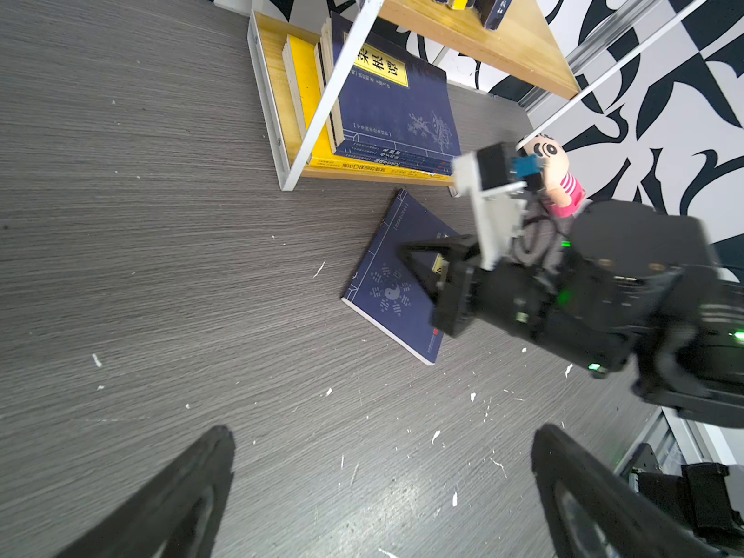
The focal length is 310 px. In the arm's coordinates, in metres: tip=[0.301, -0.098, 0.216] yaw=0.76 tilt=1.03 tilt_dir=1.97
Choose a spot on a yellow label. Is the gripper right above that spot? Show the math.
Yellow label: at (374, 61)
Going straight down, the gripper lands at: (251, 441)
Gap right in the image: about 0.056 m
Gap up in the image: about 0.364 m
Image right, in the arm's axes = (cos(yaw), sin(yaw)) = (cos(0.76), sin(0.76)) = (0.725, 0.689)
Image up, in the arm's axes = (-sin(yaw), cos(yaw)) = (-0.689, 0.725)
Move = gap right * image right + gap up * image up = 0.056 * (0.725, 0.689) + 0.364 * (-0.689, 0.725) = (-0.210, 0.302) m
Target = tip + move = (0.301, -0.098) + (-0.210, 0.302) = (0.091, 0.204) m
Distance to move = sqrt((-0.210)^2 + 0.302^2) = 0.368 m
Lined up (within 0.02 m)? 0.368 >= 0.02, so no
